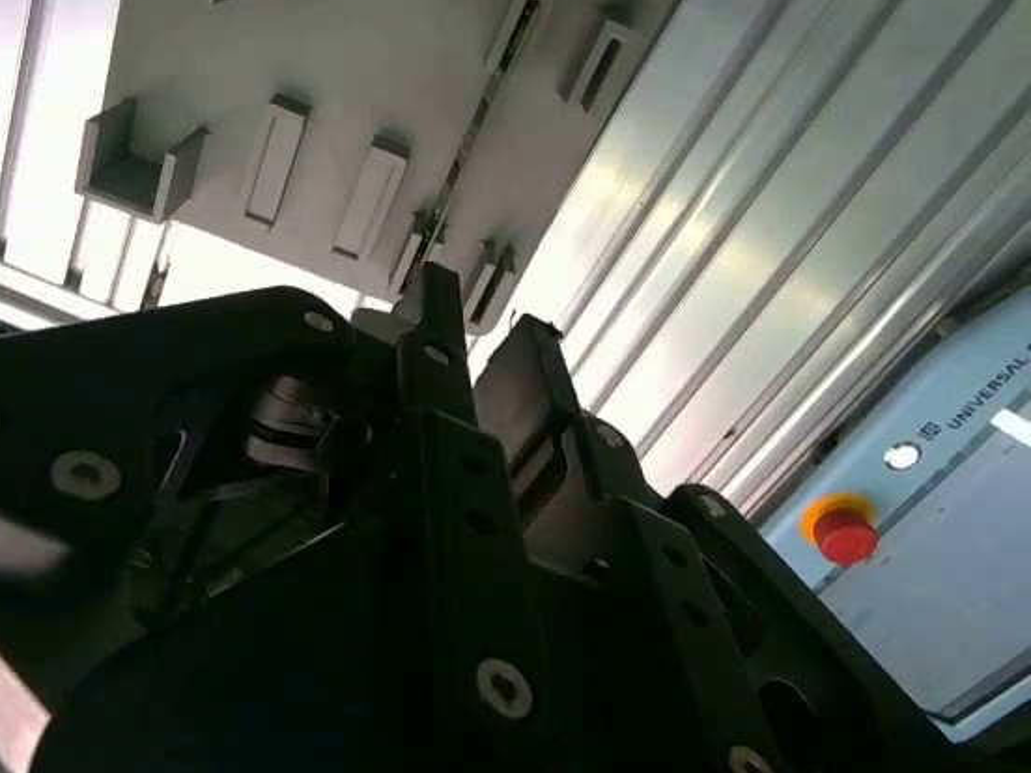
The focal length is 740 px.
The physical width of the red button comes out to 1 inch.
